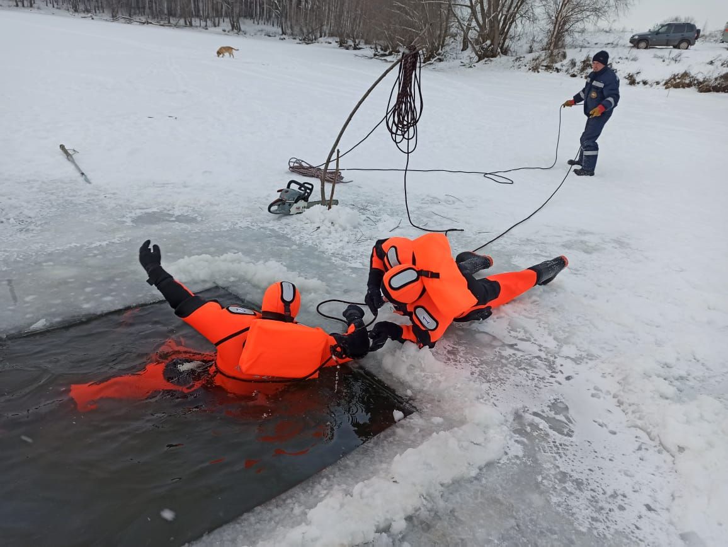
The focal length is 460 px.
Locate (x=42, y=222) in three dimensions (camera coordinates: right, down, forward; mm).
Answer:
(-2854, -450, 4094)

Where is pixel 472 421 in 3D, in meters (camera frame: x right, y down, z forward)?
(0.53, 0.73, 2.26)

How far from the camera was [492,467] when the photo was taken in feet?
6.70

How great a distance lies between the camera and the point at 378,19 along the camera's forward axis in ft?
65.4

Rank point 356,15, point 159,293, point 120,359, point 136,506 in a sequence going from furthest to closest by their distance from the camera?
point 356,15 → point 159,293 → point 120,359 → point 136,506

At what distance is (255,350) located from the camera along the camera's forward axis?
7.28ft

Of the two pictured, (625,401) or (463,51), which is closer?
(625,401)

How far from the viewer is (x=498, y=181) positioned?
21.0ft

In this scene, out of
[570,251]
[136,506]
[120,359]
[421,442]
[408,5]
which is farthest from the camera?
[408,5]

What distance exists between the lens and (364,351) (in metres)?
2.57

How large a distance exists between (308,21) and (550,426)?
2766 cm

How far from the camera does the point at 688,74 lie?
1266cm

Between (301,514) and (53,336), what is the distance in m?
1.90

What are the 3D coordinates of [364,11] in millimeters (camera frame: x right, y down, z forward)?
(15, -12263, 21609)

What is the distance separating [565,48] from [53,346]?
2115 centimetres

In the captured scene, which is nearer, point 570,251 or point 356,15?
point 570,251

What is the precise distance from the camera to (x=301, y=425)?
221 centimetres

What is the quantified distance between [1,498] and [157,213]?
126 inches

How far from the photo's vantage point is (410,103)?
3896 millimetres

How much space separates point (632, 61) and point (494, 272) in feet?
50.8

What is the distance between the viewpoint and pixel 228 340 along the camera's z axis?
2344 mm

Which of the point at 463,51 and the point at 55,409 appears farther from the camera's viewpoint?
the point at 463,51

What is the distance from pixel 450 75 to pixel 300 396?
1606 cm
